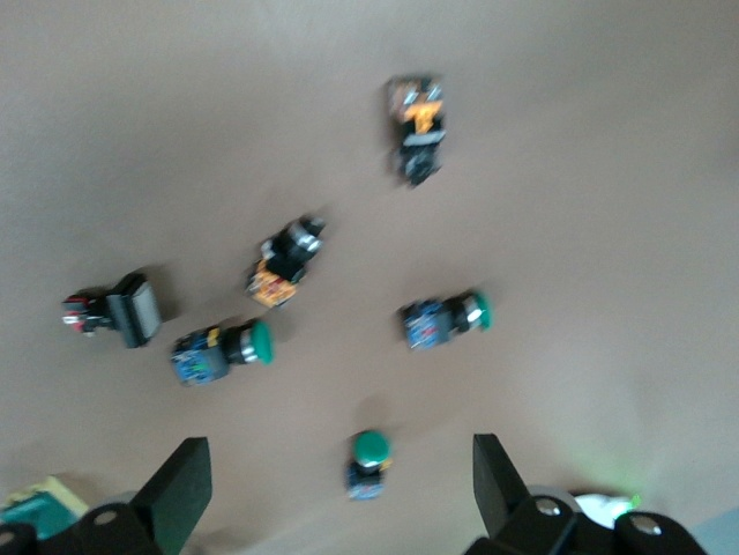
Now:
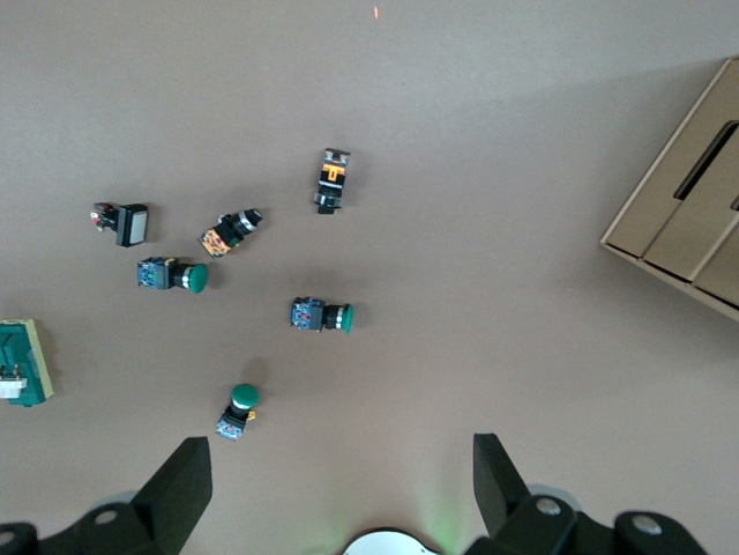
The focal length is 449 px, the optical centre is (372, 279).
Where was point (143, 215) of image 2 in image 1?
[146, 290]
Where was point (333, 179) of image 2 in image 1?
[423, 129]
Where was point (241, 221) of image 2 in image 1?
[299, 243]
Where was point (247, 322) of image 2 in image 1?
[344, 362]
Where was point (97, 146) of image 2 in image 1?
[18, 213]
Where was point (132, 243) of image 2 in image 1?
[149, 336]
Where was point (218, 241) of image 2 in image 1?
[275, 284]
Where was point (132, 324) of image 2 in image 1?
[191, 426]
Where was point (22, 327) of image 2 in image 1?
[45, 497]
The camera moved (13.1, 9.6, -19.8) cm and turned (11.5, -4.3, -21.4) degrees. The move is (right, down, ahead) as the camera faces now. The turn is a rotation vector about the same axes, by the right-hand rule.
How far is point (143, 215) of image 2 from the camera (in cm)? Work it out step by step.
Match in image 1: (146, 290)
Lens distortion: small
Corrected for the turn = (146, 290) rotated by (-11.5, 4.3, 21.4) degrees = (180, 302)
Shift in y = 302 - 215 = 87 px
Pixels from centre = 302 - 279 = 23 px
Depth = (focal length × move down - pixels from centre × move ahead) / shift = (449 × 9.6 - 23 × (-19.8)) / 87 = (4310.4 - (-455.4)) / 87 = 4765.8 / 87 = 54.8 cm
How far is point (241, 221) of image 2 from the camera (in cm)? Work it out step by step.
Match in image 1: (299, 243)
Lens distortion: small
Corrected for the turn = (299, 243) rotated by (-11.5, 4.3, 21.4) degrees = (334, 314)
Shift in x = 334 - 241 = 93 px
Pixels from centre = 334 - 372 = -38 px
Depth = (focal length × move right - pixels from centre × move ahead) / shift = (449 × 13.1 - (-38) × (-19.8)) / 93 = (5881.9 - 752.4) / 93 = 5129.5 / 93 = 55.2 cm
